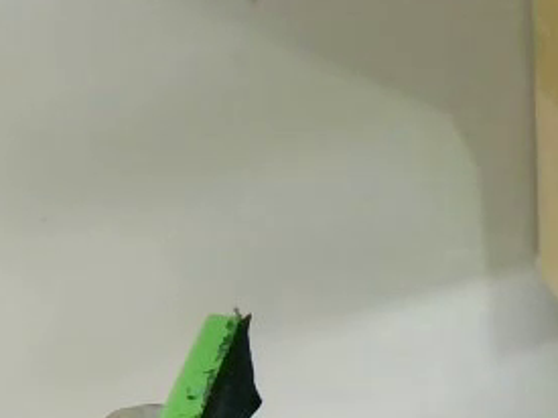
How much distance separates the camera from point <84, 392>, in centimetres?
33 cm
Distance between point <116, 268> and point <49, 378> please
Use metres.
0.07 m
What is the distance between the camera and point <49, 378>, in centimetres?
33 cm
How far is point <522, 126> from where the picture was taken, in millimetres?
294 mm
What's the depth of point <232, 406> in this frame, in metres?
0.13 m
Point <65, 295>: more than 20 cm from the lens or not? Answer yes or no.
yes
